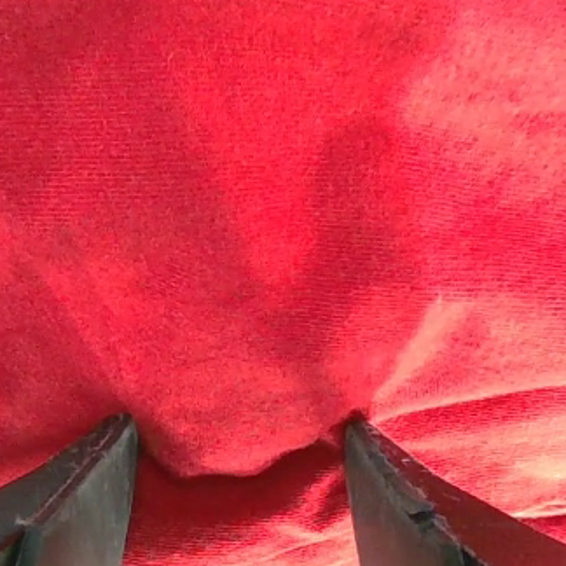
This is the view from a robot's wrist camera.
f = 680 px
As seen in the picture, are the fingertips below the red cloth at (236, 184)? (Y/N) Y
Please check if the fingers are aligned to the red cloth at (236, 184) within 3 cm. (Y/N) N
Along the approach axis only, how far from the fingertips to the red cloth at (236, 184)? About 10 mm
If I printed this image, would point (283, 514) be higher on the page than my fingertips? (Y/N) N
